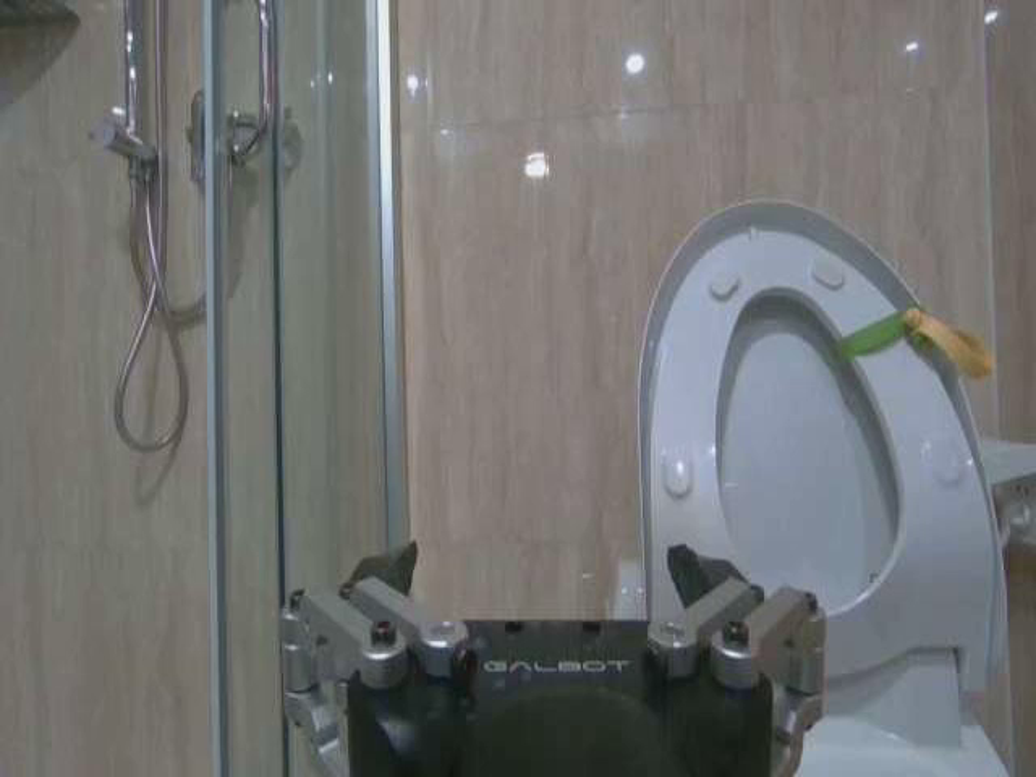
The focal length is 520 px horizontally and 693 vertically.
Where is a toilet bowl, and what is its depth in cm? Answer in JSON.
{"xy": [806, 465], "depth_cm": 66.4}
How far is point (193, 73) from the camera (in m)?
1.052
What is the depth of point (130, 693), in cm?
102.3
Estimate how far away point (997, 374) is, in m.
0.913
